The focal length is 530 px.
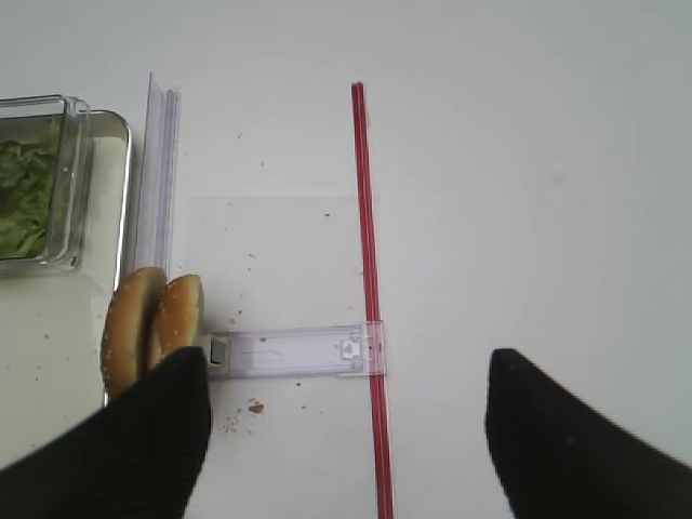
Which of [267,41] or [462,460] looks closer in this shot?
[462,460]

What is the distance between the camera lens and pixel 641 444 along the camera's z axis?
7.9cm

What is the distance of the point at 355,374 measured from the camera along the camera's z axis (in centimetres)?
38.0

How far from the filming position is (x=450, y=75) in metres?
0.463

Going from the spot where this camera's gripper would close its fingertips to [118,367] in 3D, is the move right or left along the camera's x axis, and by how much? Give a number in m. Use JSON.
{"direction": "left", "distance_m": 0.129}

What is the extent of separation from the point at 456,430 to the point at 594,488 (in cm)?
31.1

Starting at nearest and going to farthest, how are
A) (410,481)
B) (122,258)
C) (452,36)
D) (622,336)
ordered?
(410,481) < (622,336) < (122,258) < (452,36)

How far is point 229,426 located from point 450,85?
0.328m

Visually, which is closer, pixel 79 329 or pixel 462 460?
pixel 462 460

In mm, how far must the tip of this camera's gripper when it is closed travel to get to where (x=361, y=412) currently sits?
267

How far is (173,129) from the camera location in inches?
17.99

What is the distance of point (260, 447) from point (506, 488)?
0.954ft

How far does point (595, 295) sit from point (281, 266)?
23.6 cm

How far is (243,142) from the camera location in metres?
0.449

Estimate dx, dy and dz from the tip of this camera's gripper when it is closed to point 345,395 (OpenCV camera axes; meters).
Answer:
(-0.002, 0.075, 0.257)

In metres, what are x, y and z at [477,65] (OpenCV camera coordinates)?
(0.113, -0.156, 0.465)

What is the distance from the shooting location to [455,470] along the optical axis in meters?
0.357

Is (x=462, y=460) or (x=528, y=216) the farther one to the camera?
(x=528, y=216)

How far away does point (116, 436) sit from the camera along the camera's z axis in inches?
3.19

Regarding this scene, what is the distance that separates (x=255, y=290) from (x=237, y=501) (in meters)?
0.145

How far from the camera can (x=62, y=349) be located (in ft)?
1.297

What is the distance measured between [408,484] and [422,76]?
32.8cm

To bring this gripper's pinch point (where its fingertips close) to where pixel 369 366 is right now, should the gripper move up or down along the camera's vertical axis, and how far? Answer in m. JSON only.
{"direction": "down", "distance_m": 0.056}

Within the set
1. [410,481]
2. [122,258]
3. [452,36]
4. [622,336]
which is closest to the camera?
[410,481]

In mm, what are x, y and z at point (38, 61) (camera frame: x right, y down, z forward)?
(-284, -167, 486)

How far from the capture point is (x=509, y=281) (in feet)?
1.306

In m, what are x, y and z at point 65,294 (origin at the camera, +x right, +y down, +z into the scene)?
(-0.218, 0.040, 0.409)
